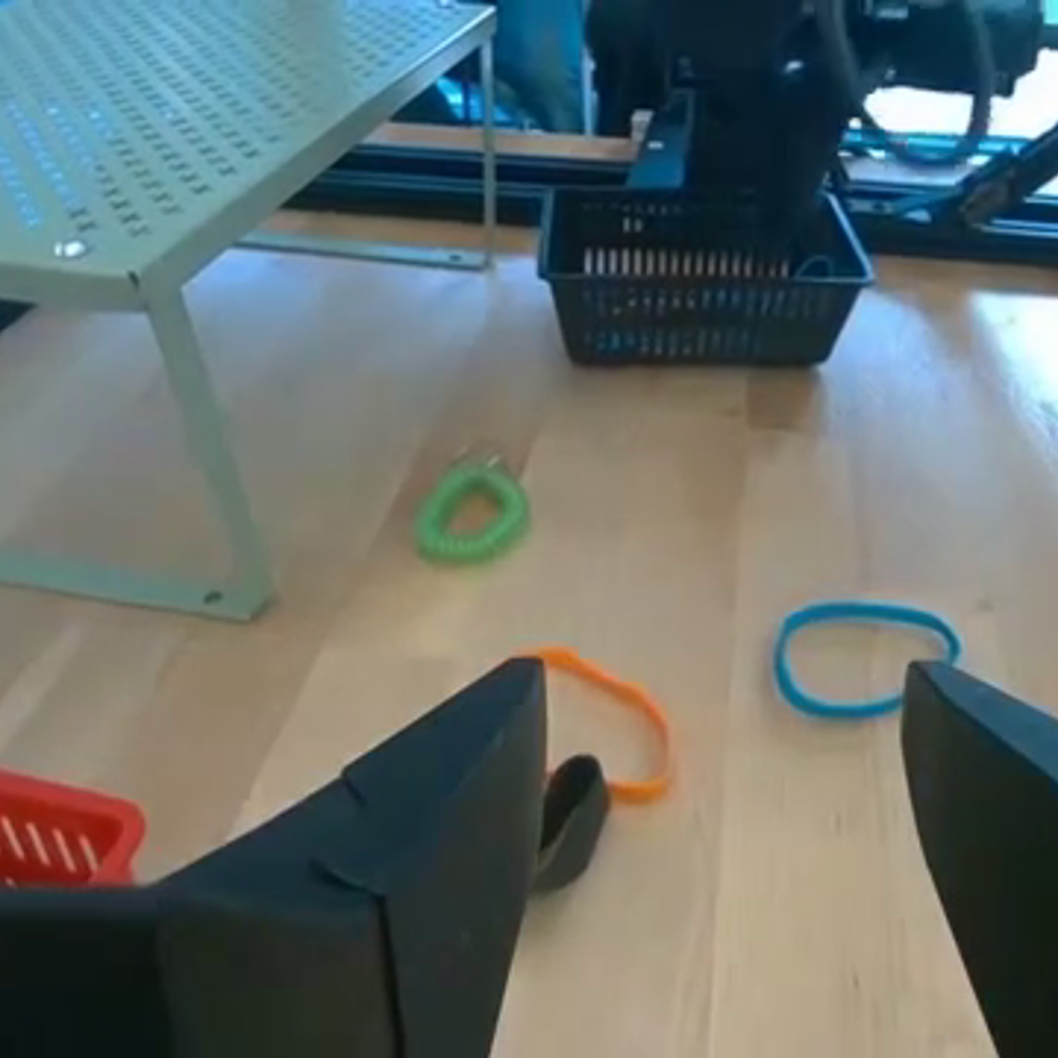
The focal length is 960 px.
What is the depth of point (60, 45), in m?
0.391
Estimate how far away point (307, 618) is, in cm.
33.6
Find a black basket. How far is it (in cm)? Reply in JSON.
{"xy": [689, 289], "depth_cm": 43.6}
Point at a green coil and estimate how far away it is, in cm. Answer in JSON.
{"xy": [471, 480], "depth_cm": 39.5}
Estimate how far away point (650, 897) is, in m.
0.260
